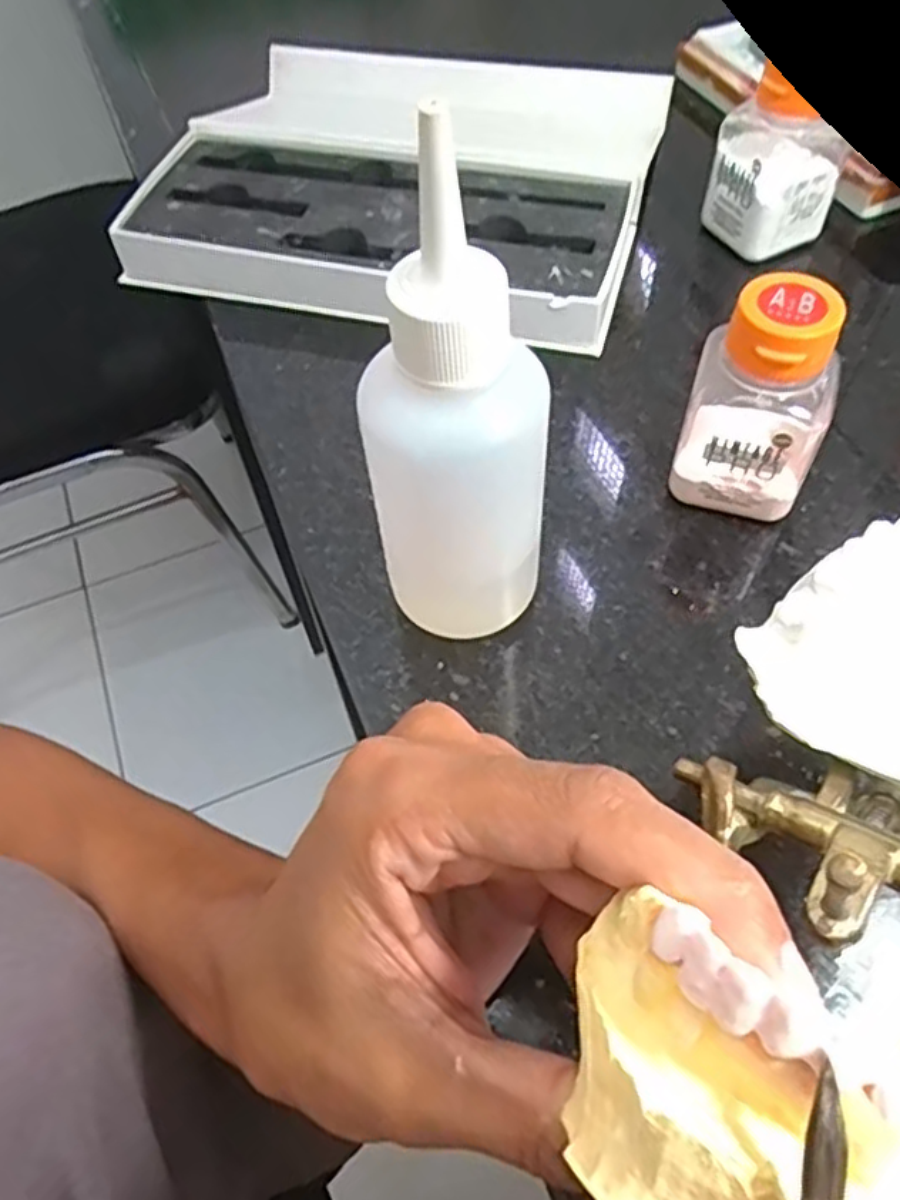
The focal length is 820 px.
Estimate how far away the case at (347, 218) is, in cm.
38.4
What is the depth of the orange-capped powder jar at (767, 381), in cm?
26.0
